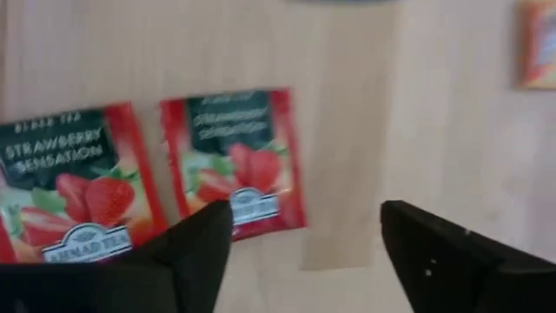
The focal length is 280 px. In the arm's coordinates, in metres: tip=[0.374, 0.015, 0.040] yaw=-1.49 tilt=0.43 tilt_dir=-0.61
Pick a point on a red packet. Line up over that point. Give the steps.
Red packet: at (539, 79)
Spot straight below the gripper: (277, 187)
Gap right in the picture ≈ 0.195 m
Gap up in the picture ≈ 0.070 m
Picture right, in the arm's axes = (cos(yaw), sin(yaw)) = (cos(-1.49), sin(-1.49)) = (0.081, -0.997)
Picture up, in the arm's axes = (-sin(yaw), cos(yaw)) = (0.997, 0.081)
Move = gap right × picture right + gap up × picture up = 0.195 × (0.081, -0.997) + 0.070 × (0.997, 0.081) = (0.086, -0.189) m
Target = tip + move = (0.374, 0.015) + (0.086, -0.189) = (0.460, -0.174) m
Distance to move = √(0.086² + (-0.189)²) = 0.208 m
Lined up already (within 0.02 m)? 0.208 ≥ 0.02, so no
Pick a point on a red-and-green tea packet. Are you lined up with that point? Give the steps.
Red-and-green tea packet: at (230, 138)
Spot straight below the gripper: (277, 187)
Gap right in the picture ≈ -0.025 m
Gap up in the picture ≈ 0.025 m
Picture right, in the arm's axes = (cos(yaw), sin(yaw)) = (cos(-1.49), sin(-1.49)) = (0.081, -0.997)
Picture up, in the arm's axes = (-sin(yaw), cos(yaw)) = (0.997, 0.081)
Move = gap right × picture right + gap up × picture up = -0.025 × (0.081, -0.997) + 0.025 × (0.997, 0.081) = (0.023, 0.027) m
Target = tip + move = (0.374, 0.015) + (0.023, 0.027) = (0.397, 0.042) m
Distance to move = √(0.023² + 0.027²) = 0.035 m
Lined up (within 0.02 m)? 0.035 ≥ 0.02, so no
